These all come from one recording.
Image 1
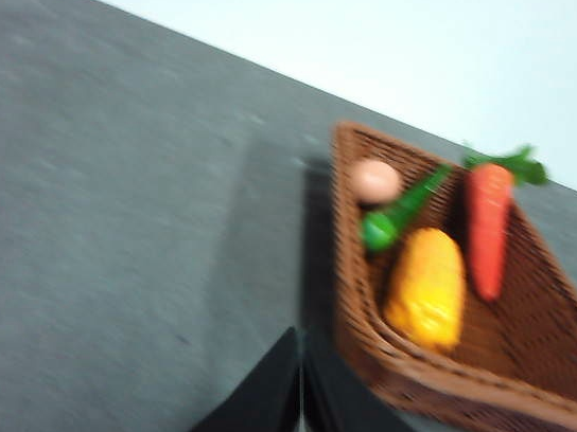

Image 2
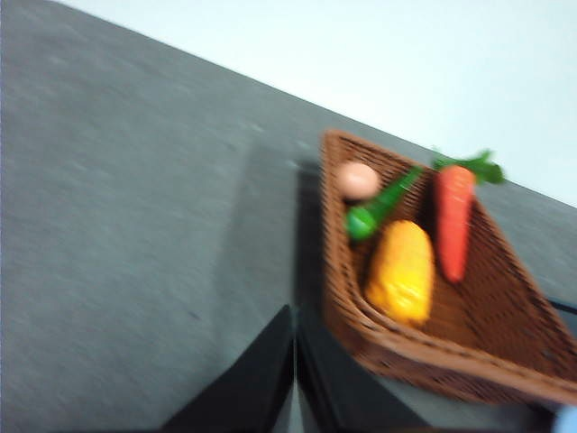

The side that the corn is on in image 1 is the right.
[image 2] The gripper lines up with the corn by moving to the right.
